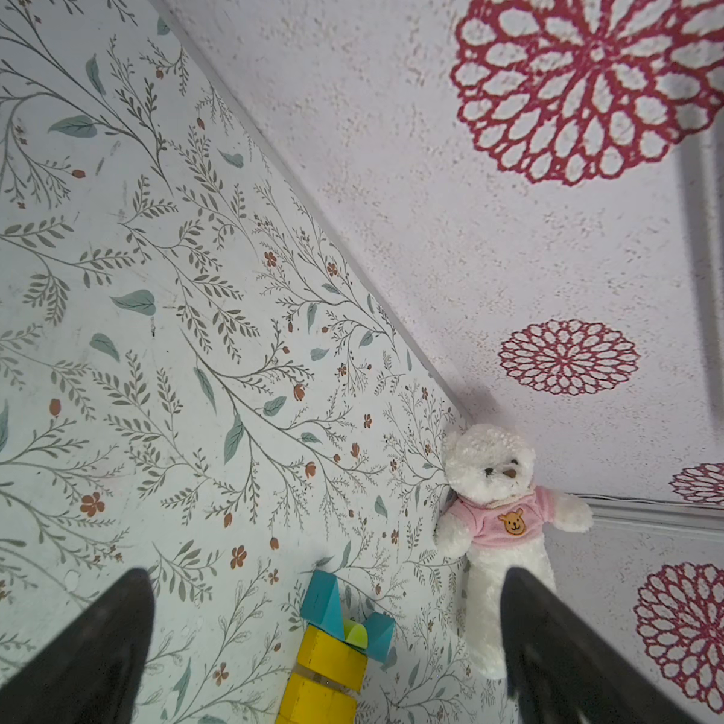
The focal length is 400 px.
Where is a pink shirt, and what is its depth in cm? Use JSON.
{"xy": [503, 526], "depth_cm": 57.4}
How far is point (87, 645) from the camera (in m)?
0.069
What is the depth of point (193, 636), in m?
0.307
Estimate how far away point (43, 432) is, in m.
0.255
